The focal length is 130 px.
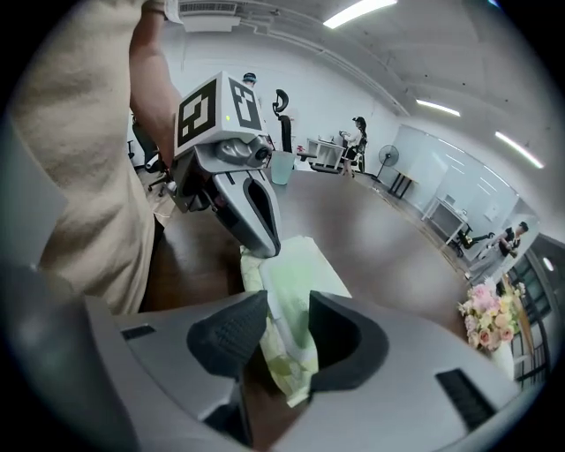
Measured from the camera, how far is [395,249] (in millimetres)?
304

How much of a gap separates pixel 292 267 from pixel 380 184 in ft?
16.86

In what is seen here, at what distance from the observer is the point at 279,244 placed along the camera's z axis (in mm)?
152

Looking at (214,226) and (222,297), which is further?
(214,226)

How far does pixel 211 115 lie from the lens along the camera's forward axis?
7.7cm

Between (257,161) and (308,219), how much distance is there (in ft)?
0.68

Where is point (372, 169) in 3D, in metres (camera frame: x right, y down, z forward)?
(3.180, -2.154, 4.216)

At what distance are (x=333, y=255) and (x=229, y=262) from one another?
0.19 m

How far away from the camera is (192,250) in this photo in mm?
196

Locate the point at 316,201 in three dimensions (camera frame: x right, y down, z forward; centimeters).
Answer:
(9.4, -7.9, 40.4)

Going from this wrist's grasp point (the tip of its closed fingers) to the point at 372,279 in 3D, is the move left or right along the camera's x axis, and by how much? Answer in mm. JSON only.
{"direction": "right", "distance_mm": 174}

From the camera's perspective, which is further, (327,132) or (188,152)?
(327,132)

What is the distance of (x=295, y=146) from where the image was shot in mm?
2965

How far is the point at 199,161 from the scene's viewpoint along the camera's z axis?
8.9 cm

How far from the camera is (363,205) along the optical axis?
0.47 meters

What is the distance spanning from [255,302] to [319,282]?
0.258 ft

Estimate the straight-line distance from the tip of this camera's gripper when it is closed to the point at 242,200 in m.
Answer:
0.09

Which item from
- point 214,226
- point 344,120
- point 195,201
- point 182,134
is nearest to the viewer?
point 182,134

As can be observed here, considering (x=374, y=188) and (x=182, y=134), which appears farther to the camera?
(x=374, y=188)

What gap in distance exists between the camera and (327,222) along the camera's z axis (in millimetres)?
329

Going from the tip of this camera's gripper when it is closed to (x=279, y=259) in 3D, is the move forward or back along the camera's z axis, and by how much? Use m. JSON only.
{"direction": "forward", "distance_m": 0.049}

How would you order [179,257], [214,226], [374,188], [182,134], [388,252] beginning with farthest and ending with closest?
1. [374,188]
2. [388,252]
3. [214,226]
4. [179,257]
5. [182,134]

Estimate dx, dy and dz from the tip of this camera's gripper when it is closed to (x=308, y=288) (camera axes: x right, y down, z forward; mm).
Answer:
(31, 12, 28)

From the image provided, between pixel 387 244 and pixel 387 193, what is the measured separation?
427.8 cm

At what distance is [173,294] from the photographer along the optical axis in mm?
137

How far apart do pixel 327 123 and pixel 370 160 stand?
2214 millimetres

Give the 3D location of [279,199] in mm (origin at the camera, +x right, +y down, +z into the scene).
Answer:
(-20, -80, 374)
